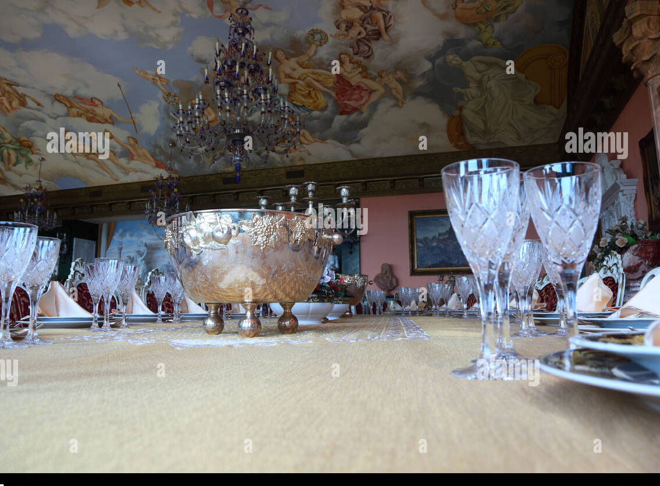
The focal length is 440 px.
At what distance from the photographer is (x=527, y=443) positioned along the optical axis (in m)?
0.24

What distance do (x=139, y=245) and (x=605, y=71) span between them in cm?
961

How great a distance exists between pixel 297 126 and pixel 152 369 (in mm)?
5189

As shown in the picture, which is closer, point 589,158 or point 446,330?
point 446,330

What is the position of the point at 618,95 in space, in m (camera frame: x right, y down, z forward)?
(3.18, -1.62, 4.79)

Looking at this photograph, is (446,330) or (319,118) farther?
(319,118)

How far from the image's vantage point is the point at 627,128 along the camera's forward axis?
471cm

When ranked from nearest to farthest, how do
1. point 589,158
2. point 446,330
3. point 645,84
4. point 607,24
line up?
1. point 446,330
2. point 645,84
3. point 607,24
4. point 589,158

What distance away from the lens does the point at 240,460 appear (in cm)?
22

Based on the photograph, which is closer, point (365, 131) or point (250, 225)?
point (250, 225)

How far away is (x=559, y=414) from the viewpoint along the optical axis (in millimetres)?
302

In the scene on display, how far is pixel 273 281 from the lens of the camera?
1013 mm

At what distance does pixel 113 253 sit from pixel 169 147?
3.26 metres

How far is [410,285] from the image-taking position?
795 cm

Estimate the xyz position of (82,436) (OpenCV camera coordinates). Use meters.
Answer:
(-0.15, 0.12, 0.27)

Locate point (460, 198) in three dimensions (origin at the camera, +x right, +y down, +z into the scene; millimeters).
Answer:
(157, -53, 524)

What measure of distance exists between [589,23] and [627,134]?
5.42 ft

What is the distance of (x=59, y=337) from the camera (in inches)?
43.4

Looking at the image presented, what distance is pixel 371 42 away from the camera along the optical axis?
7061 millimetres

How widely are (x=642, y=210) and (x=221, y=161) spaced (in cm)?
730

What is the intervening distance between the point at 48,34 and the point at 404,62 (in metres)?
6.00

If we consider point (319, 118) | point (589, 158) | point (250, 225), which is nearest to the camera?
point (250, 225)

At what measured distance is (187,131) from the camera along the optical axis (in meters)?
5.24
